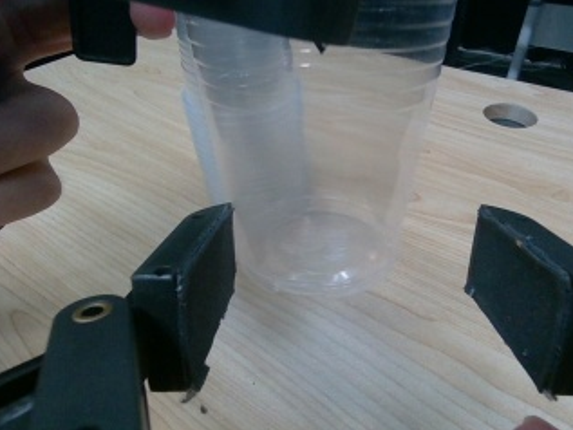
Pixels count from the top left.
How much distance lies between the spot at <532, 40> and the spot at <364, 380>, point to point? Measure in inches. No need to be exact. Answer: 66in
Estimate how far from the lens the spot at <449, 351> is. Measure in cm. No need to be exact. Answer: 20cm
